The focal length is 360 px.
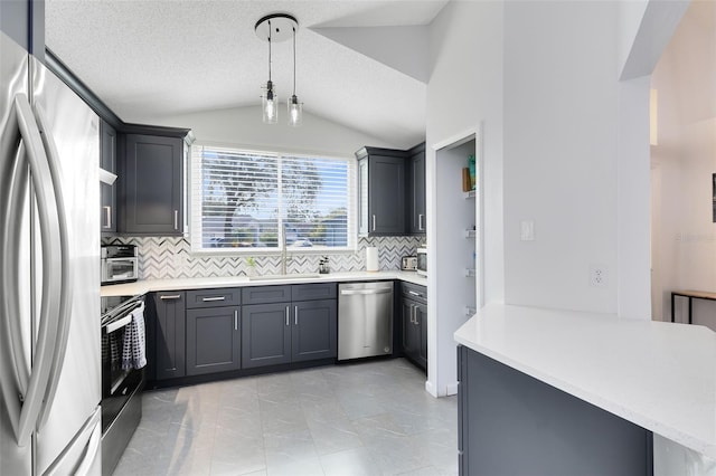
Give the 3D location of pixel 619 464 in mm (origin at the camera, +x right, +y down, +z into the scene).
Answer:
(957, 830, 1327)

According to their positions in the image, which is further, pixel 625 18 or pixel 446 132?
pixel 446 132

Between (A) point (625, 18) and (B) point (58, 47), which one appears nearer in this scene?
(A) point (625, 18)

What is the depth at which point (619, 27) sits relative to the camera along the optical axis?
5.90 ft

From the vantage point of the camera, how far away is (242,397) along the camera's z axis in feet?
10.1

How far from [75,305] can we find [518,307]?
208 centimetres

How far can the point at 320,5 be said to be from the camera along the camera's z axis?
2.51 m

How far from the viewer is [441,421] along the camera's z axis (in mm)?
2613

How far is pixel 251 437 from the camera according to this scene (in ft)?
8.02

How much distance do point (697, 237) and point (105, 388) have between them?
4.55 metres

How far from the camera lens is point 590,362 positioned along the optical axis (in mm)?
1176

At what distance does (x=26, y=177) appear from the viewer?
0.82 m

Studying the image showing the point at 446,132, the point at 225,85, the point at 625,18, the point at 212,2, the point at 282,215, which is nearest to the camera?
the point at 625,18

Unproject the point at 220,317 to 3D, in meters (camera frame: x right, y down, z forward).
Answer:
(-1.28, 0.75, 3.38)

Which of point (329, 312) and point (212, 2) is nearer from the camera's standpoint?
point (212, 2)

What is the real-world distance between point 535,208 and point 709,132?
7.54 ft

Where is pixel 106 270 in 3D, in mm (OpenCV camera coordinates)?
(-2153, 283, 3105)

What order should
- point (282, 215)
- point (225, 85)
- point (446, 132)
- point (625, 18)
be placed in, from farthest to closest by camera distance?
point (282, 215) > point (225, 85) > point (446, 132) > point (625, 18)

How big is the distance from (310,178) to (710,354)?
152 inches

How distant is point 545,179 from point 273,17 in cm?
210

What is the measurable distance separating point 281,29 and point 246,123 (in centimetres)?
165

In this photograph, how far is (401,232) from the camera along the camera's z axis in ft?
14.7

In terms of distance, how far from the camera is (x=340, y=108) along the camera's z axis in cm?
403
